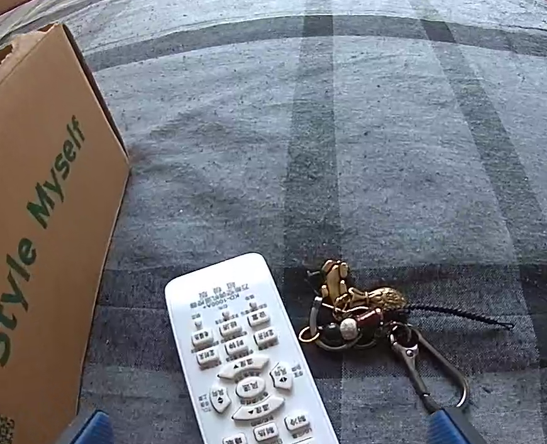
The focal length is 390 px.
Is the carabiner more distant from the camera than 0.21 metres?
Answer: no
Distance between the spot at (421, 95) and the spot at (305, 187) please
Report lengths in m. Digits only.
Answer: 0.13
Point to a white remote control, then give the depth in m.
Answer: (265, 416), 0.13 metres
